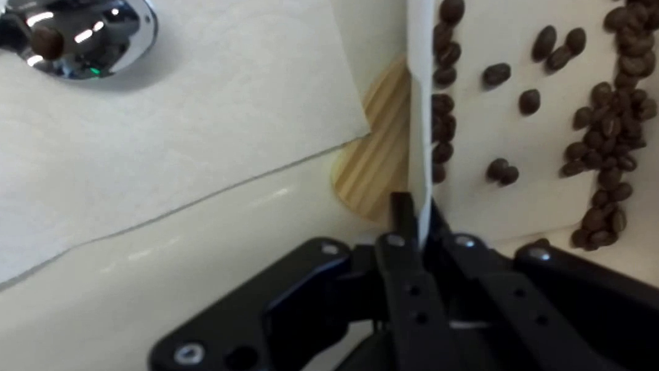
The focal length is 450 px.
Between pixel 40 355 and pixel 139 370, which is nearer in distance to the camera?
pixel 139 370

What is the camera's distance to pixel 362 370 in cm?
8.5

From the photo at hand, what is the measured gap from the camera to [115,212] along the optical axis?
0.612ft

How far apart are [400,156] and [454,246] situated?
0.071 m

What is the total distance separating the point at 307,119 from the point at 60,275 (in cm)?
12.5

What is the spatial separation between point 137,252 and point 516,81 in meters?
0.178

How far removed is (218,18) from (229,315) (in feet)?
0.374

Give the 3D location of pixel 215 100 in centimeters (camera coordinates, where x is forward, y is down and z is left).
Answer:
(17.5, -3.3, 4.5)

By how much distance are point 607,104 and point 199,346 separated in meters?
0.199

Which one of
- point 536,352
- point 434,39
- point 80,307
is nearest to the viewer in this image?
point 536,352

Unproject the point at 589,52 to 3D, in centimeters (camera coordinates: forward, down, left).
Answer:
(19.3, -5.7, -11.0)

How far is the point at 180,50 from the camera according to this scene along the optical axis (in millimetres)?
167

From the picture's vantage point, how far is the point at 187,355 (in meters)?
0.085

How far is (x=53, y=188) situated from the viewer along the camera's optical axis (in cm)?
17.9

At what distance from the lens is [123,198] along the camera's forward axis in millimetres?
185

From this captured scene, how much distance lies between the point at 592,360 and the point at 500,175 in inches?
5.40

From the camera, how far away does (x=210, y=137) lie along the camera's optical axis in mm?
181

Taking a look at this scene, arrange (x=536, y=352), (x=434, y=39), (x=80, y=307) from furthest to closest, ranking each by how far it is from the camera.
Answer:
(x=80, y=307)
(x=434, y=39)
(x=536, y=352)

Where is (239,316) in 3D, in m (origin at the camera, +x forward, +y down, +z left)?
(0.096, 0.028, 0.019)

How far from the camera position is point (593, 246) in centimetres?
22.8

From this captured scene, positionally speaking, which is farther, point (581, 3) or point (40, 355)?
point (40, 355)

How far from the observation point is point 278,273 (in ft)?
0.364

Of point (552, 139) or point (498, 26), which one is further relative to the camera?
point (552, 139)
